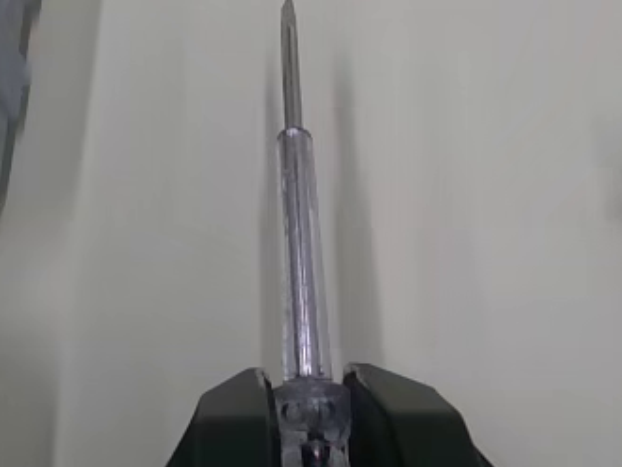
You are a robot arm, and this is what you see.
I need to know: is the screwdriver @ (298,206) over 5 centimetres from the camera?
Yes.
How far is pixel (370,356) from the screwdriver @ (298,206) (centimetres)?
2.5 centimetres.
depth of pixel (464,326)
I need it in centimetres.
11.4 centimetres.
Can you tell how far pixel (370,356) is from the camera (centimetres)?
11.3 centimetres.
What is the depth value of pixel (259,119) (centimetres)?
13.1 centimetres.
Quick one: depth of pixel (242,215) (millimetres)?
124 millimetres.
